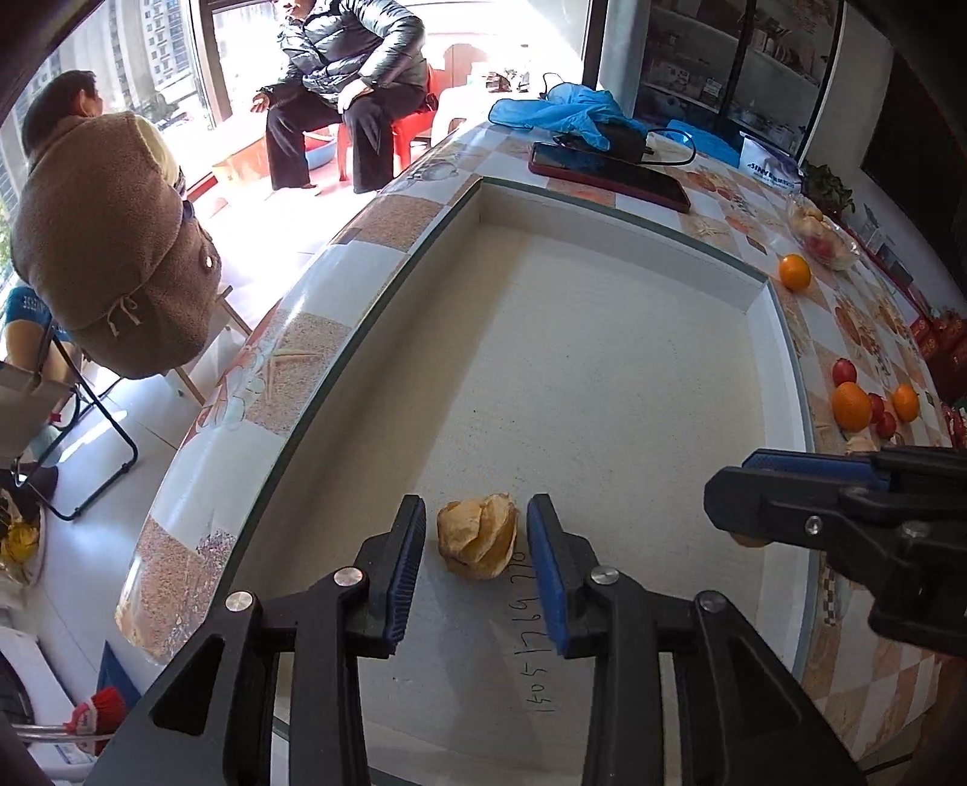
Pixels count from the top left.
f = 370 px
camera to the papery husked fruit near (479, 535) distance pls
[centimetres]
11
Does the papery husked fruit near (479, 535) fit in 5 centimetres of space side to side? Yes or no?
yes
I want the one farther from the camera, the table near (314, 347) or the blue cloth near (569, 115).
blue cloth
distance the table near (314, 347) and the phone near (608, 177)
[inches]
12
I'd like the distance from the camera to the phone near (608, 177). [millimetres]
278
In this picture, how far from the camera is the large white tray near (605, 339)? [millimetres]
182
